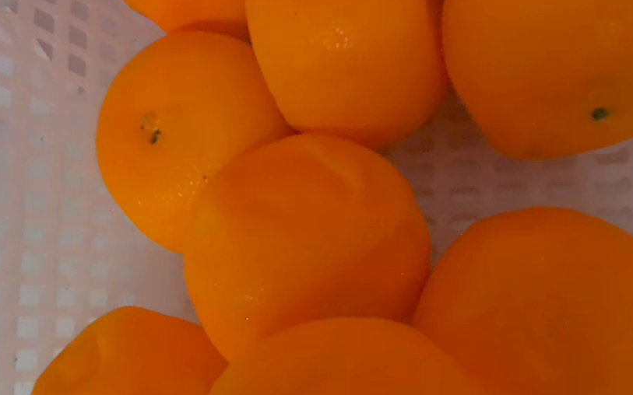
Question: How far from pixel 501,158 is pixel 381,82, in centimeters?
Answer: 6.1 centimetres

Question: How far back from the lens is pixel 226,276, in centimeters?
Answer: 14.3 centimetres

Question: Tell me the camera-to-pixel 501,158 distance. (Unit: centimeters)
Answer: 19.4 centimetres

